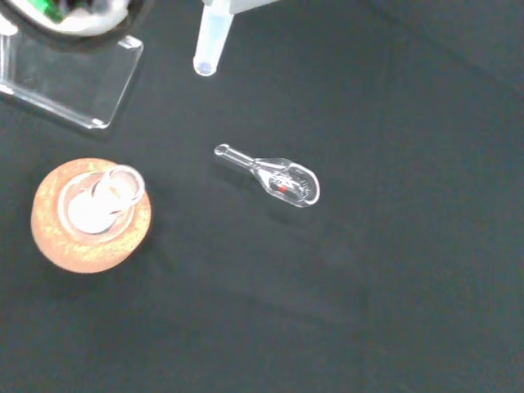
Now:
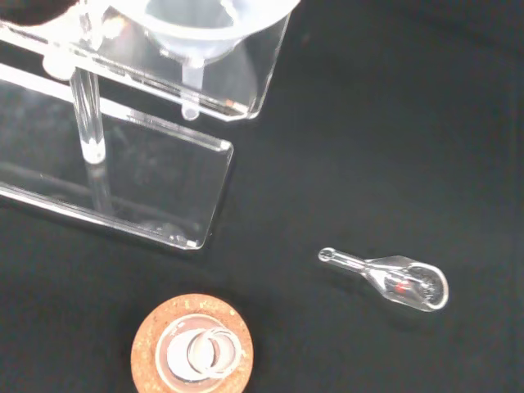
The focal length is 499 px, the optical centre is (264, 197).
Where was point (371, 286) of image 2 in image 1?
[257, 183]
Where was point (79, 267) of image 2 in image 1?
out of view
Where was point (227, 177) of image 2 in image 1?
[135, 71]
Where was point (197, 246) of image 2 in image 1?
[103, 124]
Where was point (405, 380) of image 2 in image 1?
[278, 259]
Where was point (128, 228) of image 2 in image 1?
[35, 101]
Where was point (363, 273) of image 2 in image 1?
[252, 170]
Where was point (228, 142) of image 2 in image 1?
[139, 41]
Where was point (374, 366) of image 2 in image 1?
[254, 245]
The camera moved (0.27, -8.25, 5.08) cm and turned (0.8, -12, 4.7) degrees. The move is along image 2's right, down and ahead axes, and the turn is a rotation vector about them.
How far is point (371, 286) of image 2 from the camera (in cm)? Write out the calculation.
Same point in image 1: (257, 183)
Lens distortion: small
Corrected for the turn = (257, 183) rotated by (-0.8, 12, -4.7) degrees = (362, 186)
Parallax in y = 186 - 286 = -100 px
Pixels from centre = 186 - 197 = -11 px
Depth = (focal length · move down - pixels from centre · move ahead) / parallax = (499 · (-8.25) - (-11) · 5.08) / (-100) = (-4116.75 - (-55.88)) / (-100) = -4060.87 / (-100) = 40.6 cm
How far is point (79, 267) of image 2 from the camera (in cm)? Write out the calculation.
Same point in image 1: out of view, so can't triangulate
Estimated depth ≈ 35.8 cm
